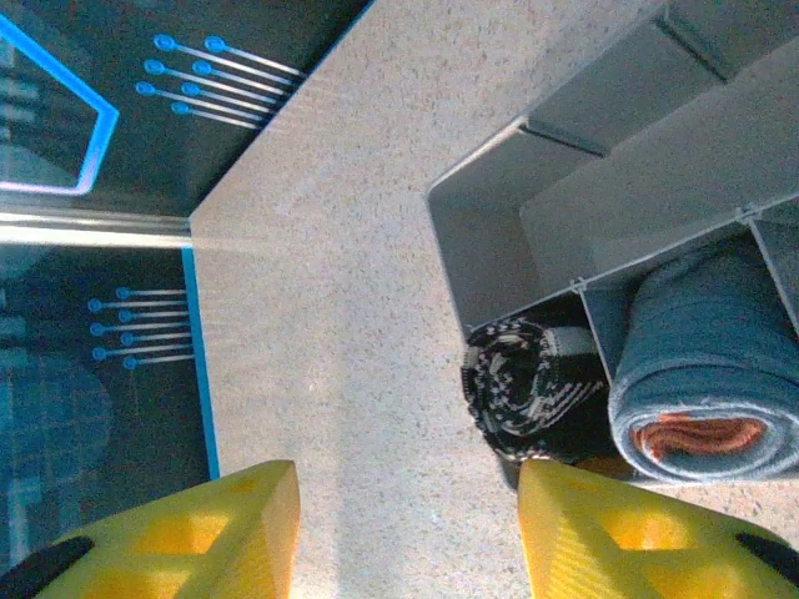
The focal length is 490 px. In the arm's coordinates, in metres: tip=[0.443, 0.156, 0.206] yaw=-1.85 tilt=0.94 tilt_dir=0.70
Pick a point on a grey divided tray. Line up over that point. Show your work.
Grey divided tray: at (482, 250)
Spot straight below the gripper: (631, 412)
Error right in the picture ≈ -0.101 m
Error up in the picture ≈ 0.066 m
Picture right, in the arm's axes = (cos(yaw), sin(yaw)) = (cos(-1.85), sin(-1.85)) = (-0.276, -0.961)
Picture up, in the arm's axes = (-sin(yaw), cos(yaw)) = (0.961, -0.276)
Move = error right * picture right + error up * picture up = -0.101 * (-0.276, -0.961) + 0.066 * (0.961, -0.276) = (0.091, 0.079) m
Goal = tip + move = (0.443, 0.156) + (0.091, 0.079) = (0.534, 0.235) m
Distance to move = sqrt(0.091^2 + 0.079^2) = 0.121 m
Already lined up (within 0.02 m)? 0.121 >= 0.02, so no
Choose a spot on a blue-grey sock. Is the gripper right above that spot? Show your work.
Blue-grey sock: at (704, 374)
Spot straight below the gripper: (631, 412)
Error right in the picture ≈ 0.020 m
Error up in the picture ≈ 0.014 m
Picture right, in the arm's axes = (cos(yaw), sin(yaw)) = (cos(-1.85), sin(-1.85)) = (-0.276, -0.961)
Picture up, in the arm's axes = (-sin(yaw), cos(yaw)) = (0.961, -0.276)
Move = error right * picture right + error up * picture up = 0.020 * (-0.276, -0.961) + 0.014 * (0.961, -0.276) = (0.008, -0.023) m
Goal = tip + move = (0.443, 0.156) + (0.008, -0.023) = (0.451, 0.133) m
Distance to move = sqrt(0.008^2 + (-0.023)^2) = 0.024 m
Lined up (within 0.02 m)? 0.024 >= 0.02, so no
